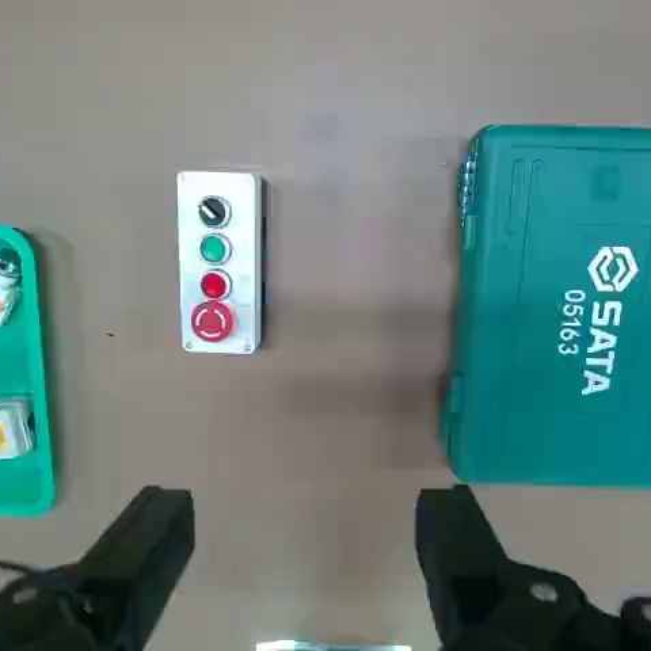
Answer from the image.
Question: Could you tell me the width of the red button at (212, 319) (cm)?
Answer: 4.0

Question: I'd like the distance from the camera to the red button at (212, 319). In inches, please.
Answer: 19.5

